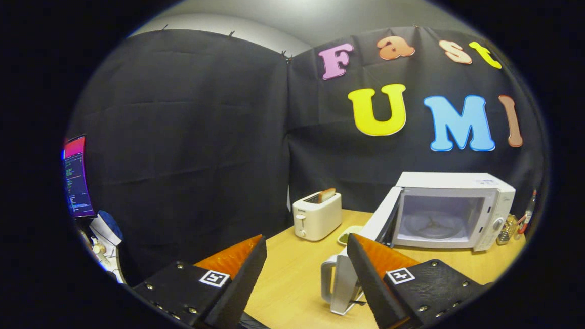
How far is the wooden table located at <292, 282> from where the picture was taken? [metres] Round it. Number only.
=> 0.33
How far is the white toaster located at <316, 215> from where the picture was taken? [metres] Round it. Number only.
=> 0.50
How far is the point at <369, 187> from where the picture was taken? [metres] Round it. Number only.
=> 0.75
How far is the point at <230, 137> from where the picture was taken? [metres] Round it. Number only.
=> 0.78
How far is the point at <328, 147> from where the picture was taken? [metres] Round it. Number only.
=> 0.90
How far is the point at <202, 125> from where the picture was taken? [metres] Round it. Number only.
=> 0.67
